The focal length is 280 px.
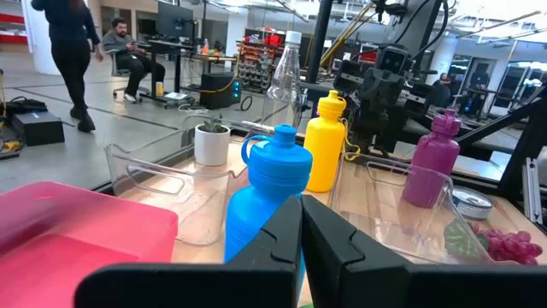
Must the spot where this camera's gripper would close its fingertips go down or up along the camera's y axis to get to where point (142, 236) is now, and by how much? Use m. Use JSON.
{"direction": "down", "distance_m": 0.074}

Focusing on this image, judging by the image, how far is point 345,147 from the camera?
2.498 ft

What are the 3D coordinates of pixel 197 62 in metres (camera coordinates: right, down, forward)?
(-1.400, -1.685, 4.968)

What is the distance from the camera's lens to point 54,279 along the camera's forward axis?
0.279 meters

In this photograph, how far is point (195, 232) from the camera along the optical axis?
0.352 meters

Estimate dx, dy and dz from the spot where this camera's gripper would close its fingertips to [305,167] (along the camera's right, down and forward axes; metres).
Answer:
(0.011, -0.012, 0.083)

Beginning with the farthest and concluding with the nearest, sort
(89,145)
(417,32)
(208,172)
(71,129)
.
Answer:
(71,129)
(89,145)
(417,32)
(208,172)

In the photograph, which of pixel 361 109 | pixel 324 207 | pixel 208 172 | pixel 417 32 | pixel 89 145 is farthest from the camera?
pixel 89 145

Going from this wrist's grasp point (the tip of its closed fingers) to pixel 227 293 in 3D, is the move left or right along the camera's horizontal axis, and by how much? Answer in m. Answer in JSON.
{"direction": "left", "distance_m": 0.016}

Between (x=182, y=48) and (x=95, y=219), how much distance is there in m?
4.265

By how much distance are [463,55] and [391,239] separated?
5.419 meters

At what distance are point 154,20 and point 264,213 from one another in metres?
5.192

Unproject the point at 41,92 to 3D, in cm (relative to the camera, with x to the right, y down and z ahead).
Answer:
(-333.6, -90.8, 389.9)

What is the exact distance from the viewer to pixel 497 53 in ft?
14.638

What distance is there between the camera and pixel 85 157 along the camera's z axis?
2.481 meters

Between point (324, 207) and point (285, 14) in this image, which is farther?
point (285, 14)

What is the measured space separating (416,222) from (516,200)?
350 millimetres

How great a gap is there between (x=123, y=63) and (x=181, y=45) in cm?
95.9

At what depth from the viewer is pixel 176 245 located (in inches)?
13.86

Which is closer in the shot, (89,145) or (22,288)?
(22,288)

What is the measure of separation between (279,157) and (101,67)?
21.894 feet

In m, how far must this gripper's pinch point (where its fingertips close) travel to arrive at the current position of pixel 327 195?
0.448

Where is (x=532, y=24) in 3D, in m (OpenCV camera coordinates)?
(3.989, -2.056, 4.277)

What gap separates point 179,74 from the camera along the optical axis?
4.510 metres

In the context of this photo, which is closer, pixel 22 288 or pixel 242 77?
pixel 22 288

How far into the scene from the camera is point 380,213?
0.507m

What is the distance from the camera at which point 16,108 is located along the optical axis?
271.9cm
